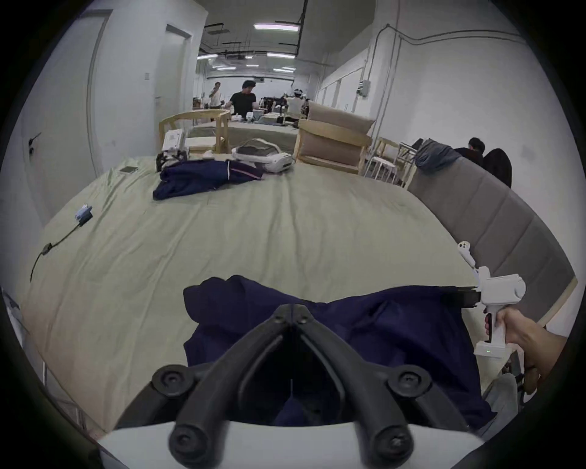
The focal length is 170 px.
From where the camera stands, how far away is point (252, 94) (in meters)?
2.420

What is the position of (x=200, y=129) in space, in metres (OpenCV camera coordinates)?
(-1.048, -1.201, 1.550)

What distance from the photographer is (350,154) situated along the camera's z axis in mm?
1107

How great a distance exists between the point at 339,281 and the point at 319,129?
983 mm

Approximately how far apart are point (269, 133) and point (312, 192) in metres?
1.475

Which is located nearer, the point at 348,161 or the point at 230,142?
the point at 348,161

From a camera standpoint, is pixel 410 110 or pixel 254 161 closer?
pixel 254 161

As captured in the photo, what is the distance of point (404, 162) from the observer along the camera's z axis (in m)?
2.432

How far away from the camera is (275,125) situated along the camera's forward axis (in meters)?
2.270

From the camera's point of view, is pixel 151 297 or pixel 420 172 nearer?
pixel 151 297

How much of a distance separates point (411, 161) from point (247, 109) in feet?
9.801

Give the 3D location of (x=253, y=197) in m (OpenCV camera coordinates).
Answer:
(-0.126, -0.117, 0.527)

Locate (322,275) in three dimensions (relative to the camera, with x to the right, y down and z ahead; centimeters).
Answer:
(6.0, 8.3, 34.3)

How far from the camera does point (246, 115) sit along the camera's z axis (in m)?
2.236

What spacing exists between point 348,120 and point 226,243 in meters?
1.020

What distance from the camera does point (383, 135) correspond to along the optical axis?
2974mm

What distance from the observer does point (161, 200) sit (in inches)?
17.30

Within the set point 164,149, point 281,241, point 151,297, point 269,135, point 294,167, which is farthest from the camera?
point 269,135

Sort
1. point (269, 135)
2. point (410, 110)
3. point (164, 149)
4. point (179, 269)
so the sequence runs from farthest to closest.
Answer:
1. point (410, 110)
2. point (269, 135)
3. point (164, 149)
4. point (179, 269)

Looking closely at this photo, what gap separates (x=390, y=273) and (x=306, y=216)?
0.276m

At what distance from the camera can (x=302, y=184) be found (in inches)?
26.51

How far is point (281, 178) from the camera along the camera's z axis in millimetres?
682

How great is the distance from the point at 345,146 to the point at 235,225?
0.991 meters
